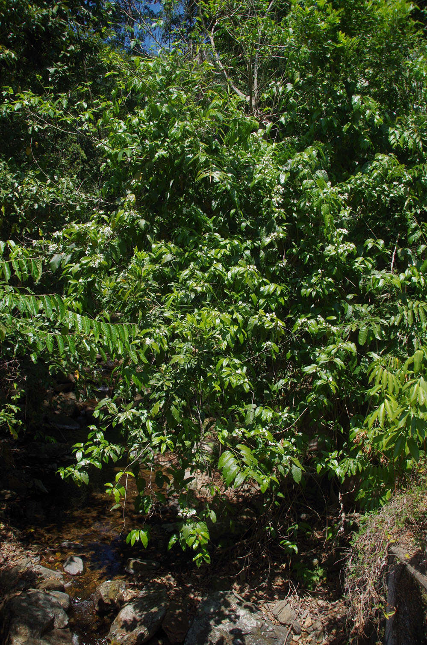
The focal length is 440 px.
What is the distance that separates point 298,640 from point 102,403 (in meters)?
2.38

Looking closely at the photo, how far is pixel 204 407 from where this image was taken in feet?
9.24

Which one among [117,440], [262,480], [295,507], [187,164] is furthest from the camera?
[117,440]

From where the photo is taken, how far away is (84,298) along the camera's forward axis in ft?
9.14

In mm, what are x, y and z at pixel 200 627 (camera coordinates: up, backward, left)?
(-2328, -3342, 101)

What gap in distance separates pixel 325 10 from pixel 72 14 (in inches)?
161

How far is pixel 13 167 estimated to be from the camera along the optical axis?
5.00m

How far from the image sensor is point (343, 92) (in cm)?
338

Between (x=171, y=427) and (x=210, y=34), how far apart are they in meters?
5.31

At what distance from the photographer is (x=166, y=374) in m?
2.65

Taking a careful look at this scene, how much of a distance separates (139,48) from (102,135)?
1433 mm

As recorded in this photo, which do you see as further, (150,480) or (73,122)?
(73,122)

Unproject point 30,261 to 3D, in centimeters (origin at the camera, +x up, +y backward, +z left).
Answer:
(35, -247, 103)

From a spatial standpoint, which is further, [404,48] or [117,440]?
[117,440]

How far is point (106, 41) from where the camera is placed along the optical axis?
7691 millimetres

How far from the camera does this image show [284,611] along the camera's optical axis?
3.49m

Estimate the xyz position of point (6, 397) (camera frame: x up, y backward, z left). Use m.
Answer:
(-0.80, -4.64, 2.20)

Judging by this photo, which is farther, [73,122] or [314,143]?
[73,122]

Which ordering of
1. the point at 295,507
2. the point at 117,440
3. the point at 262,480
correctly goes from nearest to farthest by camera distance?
the point at 262,480 → the point at 295,507 → the point at 117,440

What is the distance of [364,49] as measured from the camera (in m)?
3.51

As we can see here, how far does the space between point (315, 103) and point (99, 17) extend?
4587 mm

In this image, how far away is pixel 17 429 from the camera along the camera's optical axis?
4.76 m

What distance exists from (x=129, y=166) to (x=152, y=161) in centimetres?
35
